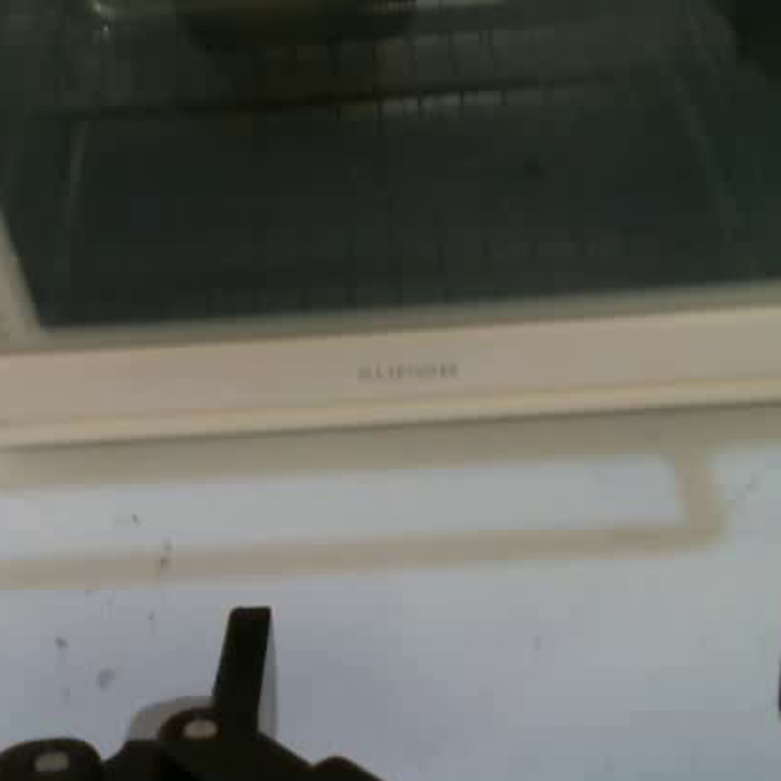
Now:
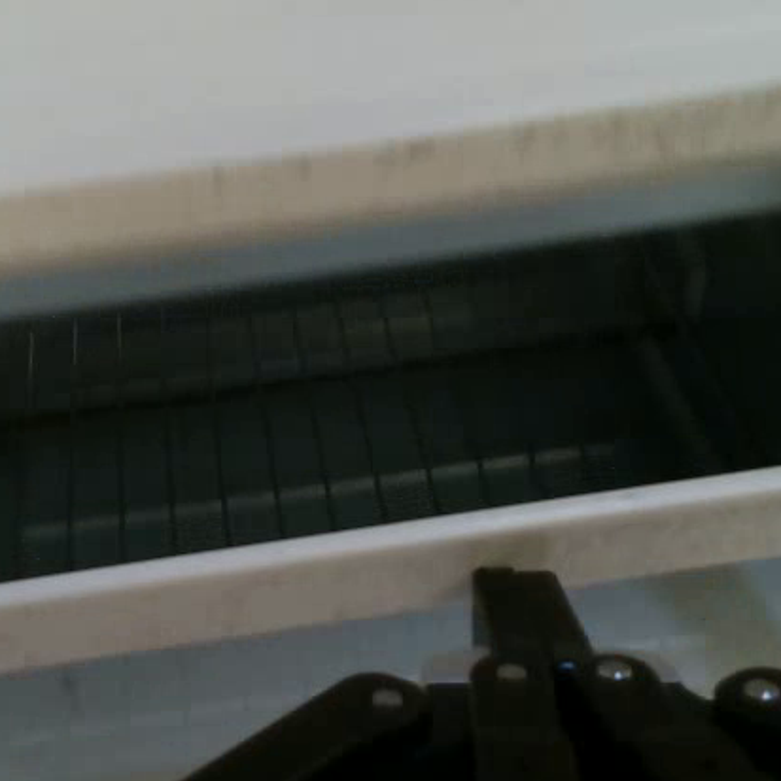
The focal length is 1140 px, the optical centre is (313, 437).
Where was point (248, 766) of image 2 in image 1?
on the gripper
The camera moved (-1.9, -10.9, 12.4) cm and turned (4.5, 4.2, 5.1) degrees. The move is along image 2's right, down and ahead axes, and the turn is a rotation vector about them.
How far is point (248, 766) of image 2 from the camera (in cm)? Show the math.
Same point in image 1: it moves with the camera, so can't triangulate
Depth by eye ~ 11.8 cm
